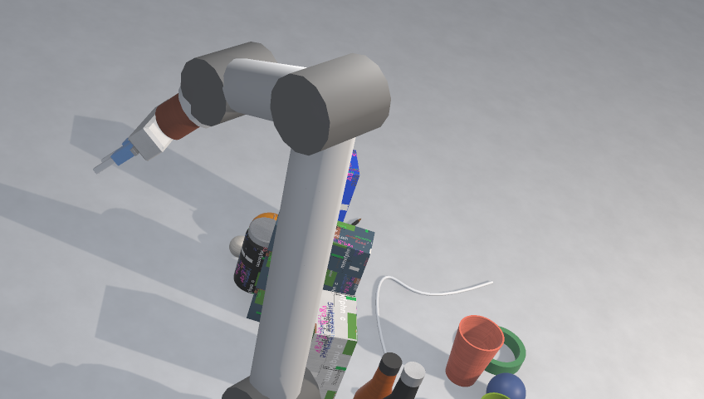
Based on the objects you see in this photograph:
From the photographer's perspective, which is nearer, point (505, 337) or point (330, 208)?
point (330, 208)

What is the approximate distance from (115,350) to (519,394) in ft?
2.178

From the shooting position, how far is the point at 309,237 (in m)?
1.400

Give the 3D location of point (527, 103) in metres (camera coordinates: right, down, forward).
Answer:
(0.423, -0.231, 2.674)

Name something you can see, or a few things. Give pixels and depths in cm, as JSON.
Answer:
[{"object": "cup", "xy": [473, 349], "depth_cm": 183.3}]

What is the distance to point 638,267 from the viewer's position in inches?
90.50

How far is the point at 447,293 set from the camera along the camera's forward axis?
6.782 ft

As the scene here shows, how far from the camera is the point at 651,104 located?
2.837m

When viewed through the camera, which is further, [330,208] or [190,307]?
[190,307]

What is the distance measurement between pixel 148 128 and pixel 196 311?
387mm

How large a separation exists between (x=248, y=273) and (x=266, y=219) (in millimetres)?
96

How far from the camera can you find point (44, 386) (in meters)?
1.670

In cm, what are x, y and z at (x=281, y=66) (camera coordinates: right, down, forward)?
(-9.0, -17.1, 142.4)

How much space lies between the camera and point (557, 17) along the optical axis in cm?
306.6

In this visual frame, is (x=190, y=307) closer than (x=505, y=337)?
Yes

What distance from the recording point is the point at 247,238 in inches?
73.83

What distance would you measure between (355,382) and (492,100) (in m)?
1.014

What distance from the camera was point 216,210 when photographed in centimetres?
207.4
